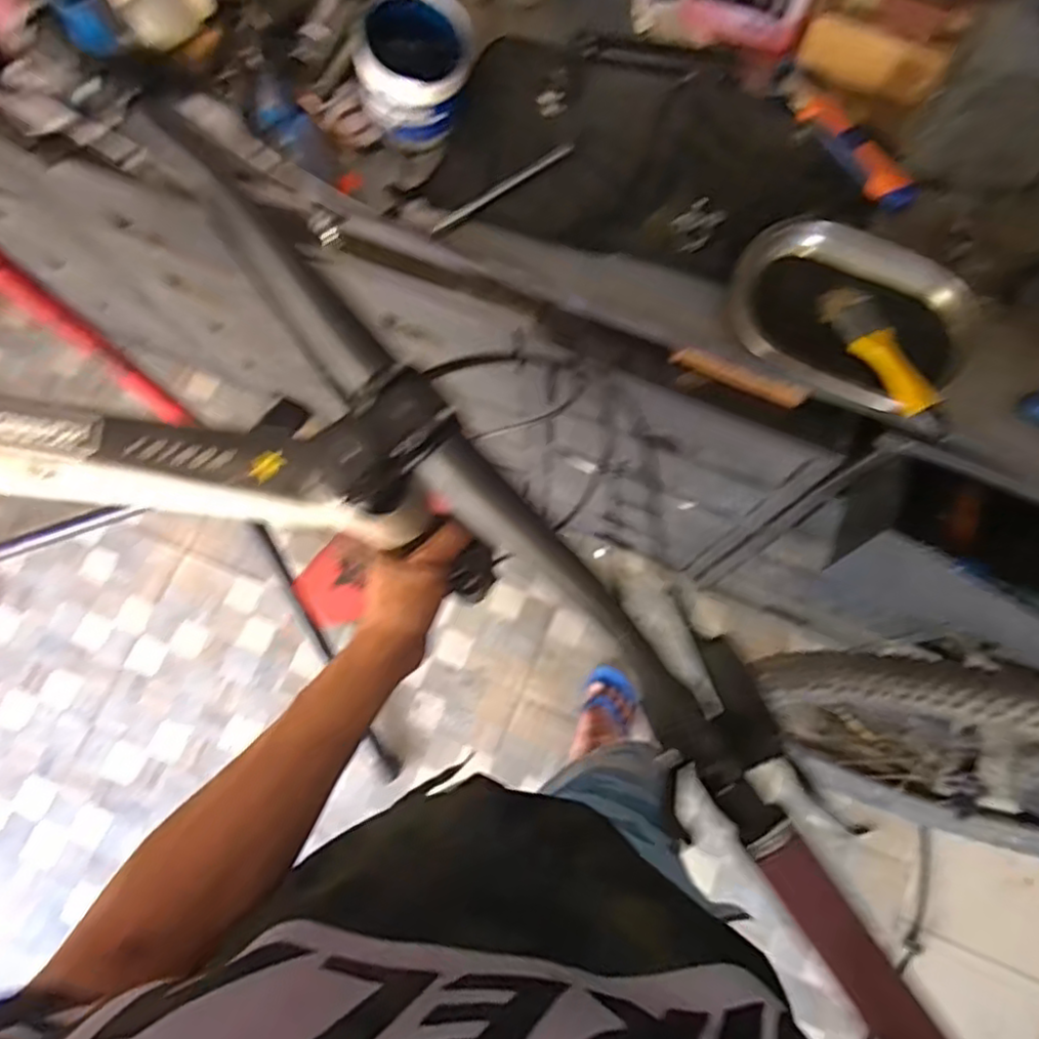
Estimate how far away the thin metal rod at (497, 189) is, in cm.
69.9
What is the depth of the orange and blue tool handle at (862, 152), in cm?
68.4
